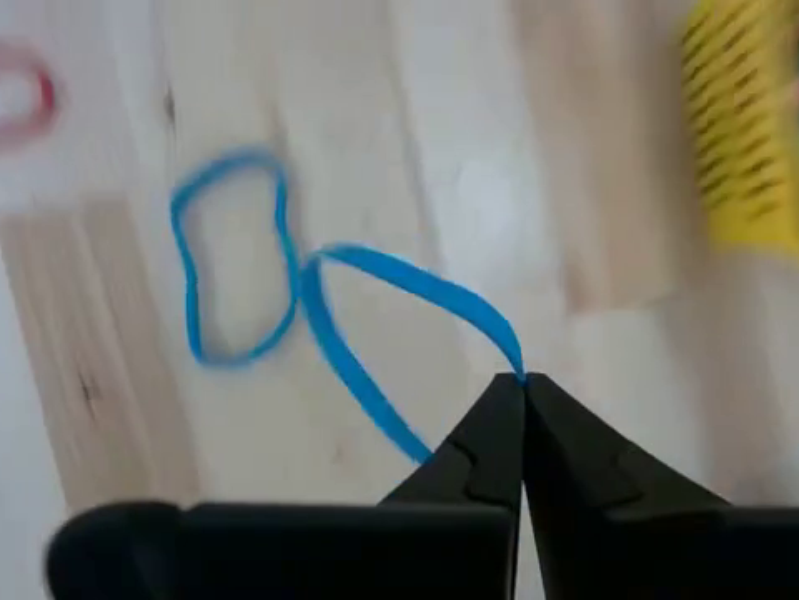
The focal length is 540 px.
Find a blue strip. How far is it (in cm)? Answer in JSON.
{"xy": [243, 159], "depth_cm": 18.0}
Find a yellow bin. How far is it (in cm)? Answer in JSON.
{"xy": [739, 39], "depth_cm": 17.0}
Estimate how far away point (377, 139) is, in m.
0.19
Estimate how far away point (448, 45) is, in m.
0.19
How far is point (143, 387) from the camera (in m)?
0.17
